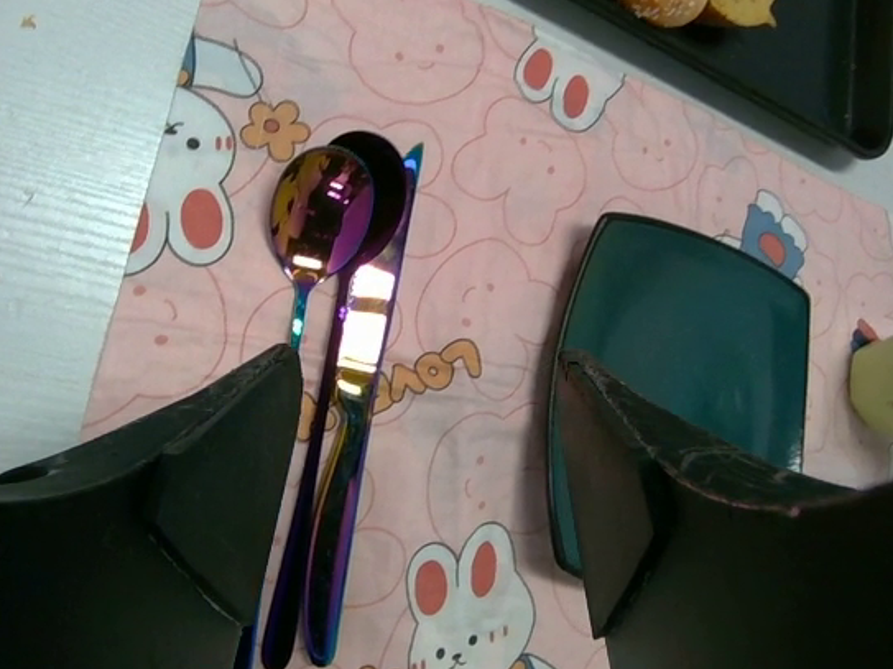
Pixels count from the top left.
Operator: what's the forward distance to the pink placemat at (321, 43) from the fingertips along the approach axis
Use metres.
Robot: 0.172 m from the fingertips.
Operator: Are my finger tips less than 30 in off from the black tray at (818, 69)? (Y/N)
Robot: Y.
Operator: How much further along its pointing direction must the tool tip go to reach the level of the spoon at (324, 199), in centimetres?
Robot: Looks like 9.3 cm.
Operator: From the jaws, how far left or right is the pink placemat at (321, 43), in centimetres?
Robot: Estimate: 5.0 cm to the left.
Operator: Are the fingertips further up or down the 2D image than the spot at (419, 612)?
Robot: The fingertips are further up in the 2D image.
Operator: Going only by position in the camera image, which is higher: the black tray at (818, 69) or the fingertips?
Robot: The black tray at (818, 69) is higher in the camera image.
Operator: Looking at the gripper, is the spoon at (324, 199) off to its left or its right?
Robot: Left!
